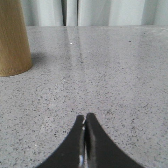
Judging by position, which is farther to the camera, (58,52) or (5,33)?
(58,52)

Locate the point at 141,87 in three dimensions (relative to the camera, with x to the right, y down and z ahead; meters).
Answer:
(0.091, 0.005, 0.274)

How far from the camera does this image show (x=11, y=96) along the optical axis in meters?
0.26

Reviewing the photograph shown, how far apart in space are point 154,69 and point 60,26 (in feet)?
1.39

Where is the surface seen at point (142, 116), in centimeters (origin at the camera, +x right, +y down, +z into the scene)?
(7.3, 4.0, 21.8)

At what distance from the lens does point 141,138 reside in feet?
0.61

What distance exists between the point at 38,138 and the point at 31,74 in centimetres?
15.4

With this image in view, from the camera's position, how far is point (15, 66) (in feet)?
1.00

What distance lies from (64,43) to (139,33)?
0.24 meters

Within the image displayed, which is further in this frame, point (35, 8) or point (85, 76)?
point (35, 8)

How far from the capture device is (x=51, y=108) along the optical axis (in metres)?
0.23

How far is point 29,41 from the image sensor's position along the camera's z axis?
1.596ft

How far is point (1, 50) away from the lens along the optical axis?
11.13 inches

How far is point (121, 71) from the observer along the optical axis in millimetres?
322

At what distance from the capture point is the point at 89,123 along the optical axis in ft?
0.32

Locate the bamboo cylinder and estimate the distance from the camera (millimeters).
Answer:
[4, 35], 273 millimeters

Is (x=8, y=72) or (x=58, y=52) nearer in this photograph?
(x=8, y=72)

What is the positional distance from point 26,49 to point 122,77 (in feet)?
0.59
